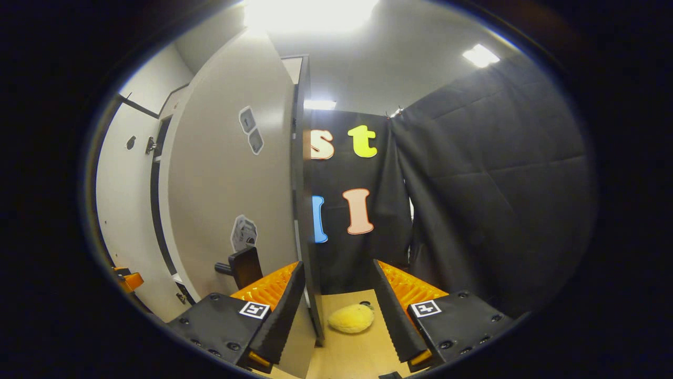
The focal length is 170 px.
1. The yellow plush toy at (351, 318) is how far from the point at (327, 169)?
Options: 82.6 cm | 27.5 cm | 47.7 cm
82.6 cm
2. What's the camera's distance to the point at (327, 178)?
Options: 90.9 cm | 57.9 cm
90.9 cm
3. Could you estimate how far the yellow plush toy at (351, 318) is from the camera?
Options: 66.4 cm | 145.8 cm | 98.4 cm | 44.8 cm
44.8 cm
4. The point at (437, 151) or the point at (420, 130), farther from camera?
Options: the point at (420, 130) | the point at (437, 151)
the point at (420, 130)
5. At what distance from the camera does the point at (327, 169) appear?
Options: 185.7 cm | 92.0 cm
92.0 cm
